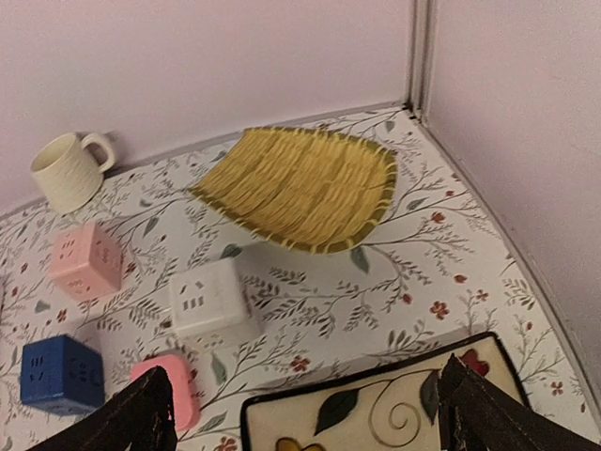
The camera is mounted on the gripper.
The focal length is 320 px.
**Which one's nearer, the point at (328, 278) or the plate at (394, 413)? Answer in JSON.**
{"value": "plate at (394, 413)"}

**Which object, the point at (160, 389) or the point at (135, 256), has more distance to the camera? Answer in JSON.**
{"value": "point at (135, 256)"}

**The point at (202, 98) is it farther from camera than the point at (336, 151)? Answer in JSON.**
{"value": true}

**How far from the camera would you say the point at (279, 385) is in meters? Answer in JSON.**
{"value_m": 0.230}

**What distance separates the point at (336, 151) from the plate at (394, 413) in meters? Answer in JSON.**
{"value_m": 0.279}

